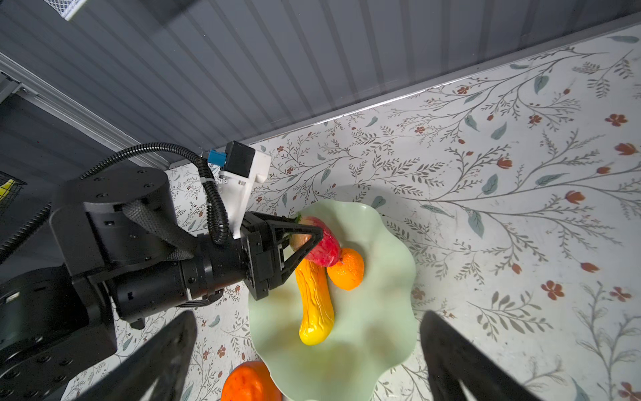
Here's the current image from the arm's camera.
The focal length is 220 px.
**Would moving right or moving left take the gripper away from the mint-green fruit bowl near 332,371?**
left

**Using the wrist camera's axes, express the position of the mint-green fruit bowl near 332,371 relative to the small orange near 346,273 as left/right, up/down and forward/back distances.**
left by 2.2 cm; down by 9.1 cm; back by 4.3 cm

